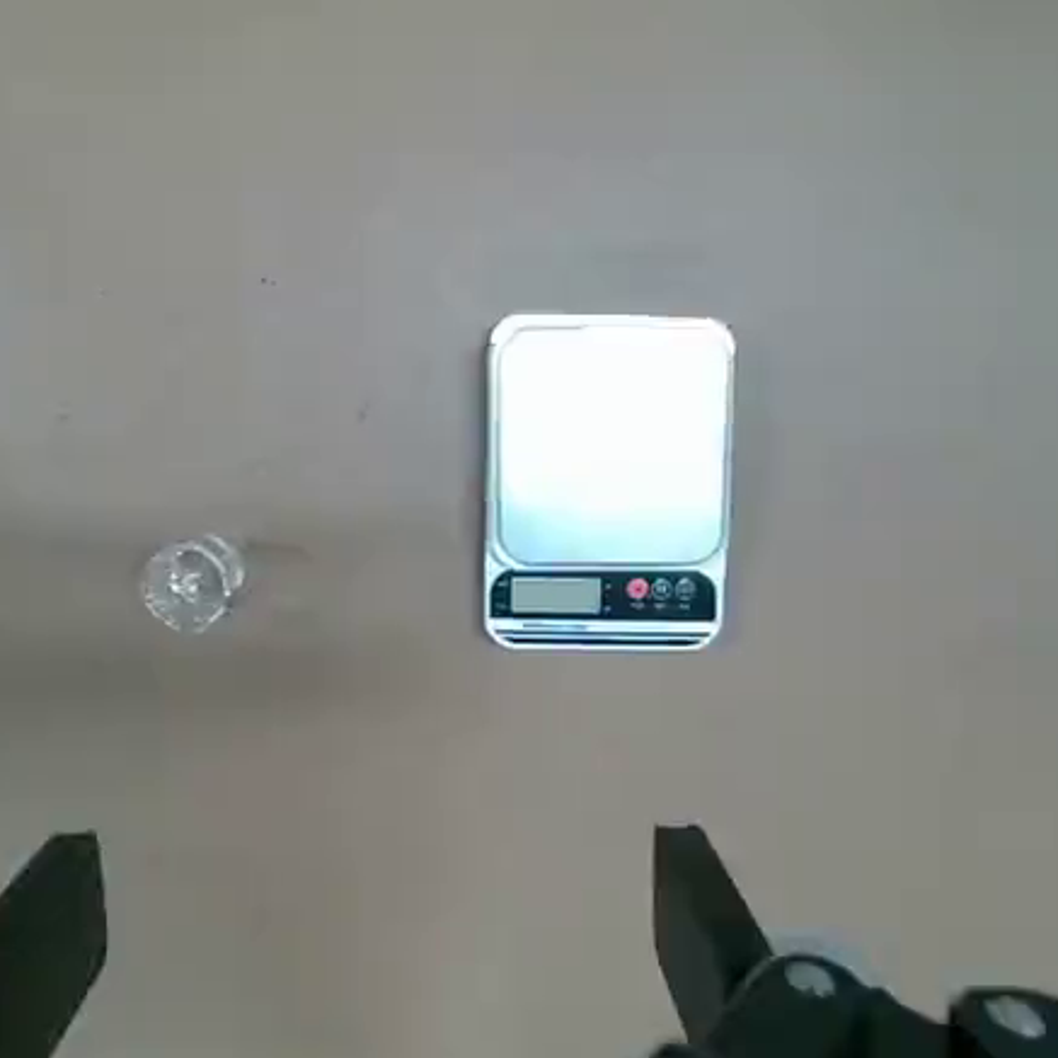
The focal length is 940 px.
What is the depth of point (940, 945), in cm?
61.9
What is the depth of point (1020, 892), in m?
0.62
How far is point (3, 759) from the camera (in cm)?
60.4
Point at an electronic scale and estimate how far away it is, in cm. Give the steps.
Position in the image: (611, 405)
Opposite edges: (606, 646), (610, 317)
Size in pixels = √((610 − 606)² + (646 − 317)²) = 329 px
Physical size ≈ 20.0 cm
Depth = focal length × physical size ÷ size in pixels = 940 × 20.0 ÷ 329 = 57.1 cm
